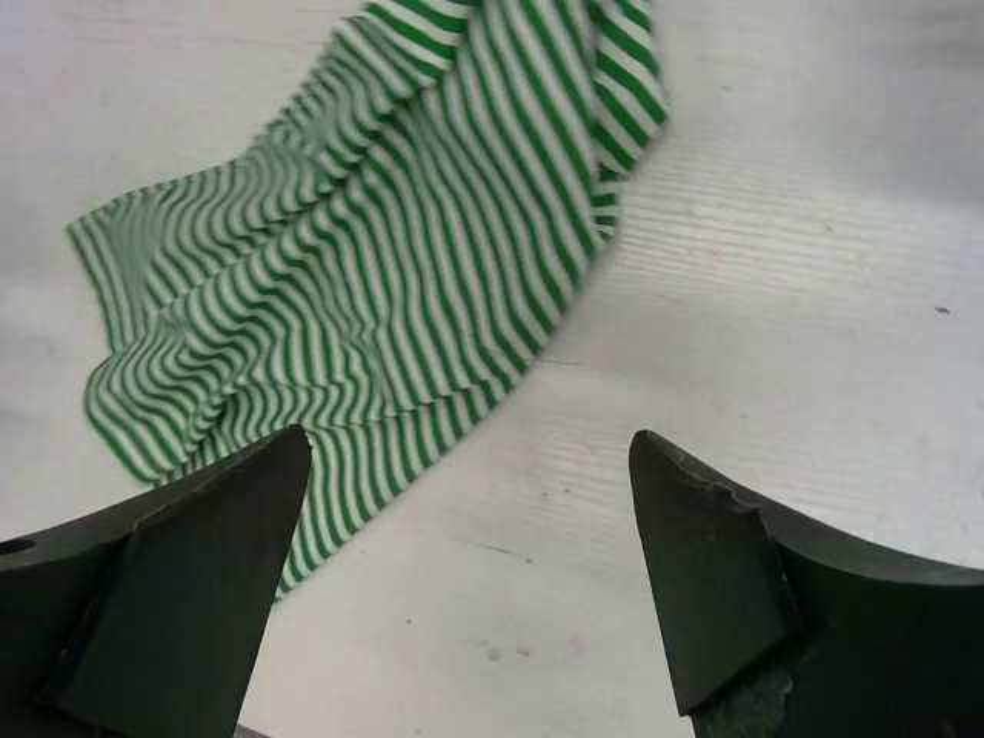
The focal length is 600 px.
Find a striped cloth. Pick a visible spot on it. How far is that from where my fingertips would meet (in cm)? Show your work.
Where the fingertips would meet: at (466, 445), depth ≈ 14.9 cm
Striped cloth: at (363, 277), depth ≈ 29.2 cm
Forward = object depth - fingertip depth = 29.2 - 14.9 = 14.3 cm
Right of the fingertips ≈ -5.6 cm
Down from the fingertips ≈ -6.5 cm
Straight-line distance = √(forward² + right² + down²) = √(14.3² + (-5.6)² + (-6.5)²) = 16.7 cm
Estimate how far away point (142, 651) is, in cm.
8.0
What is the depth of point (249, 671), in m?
0.116
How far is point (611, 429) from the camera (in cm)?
27.0
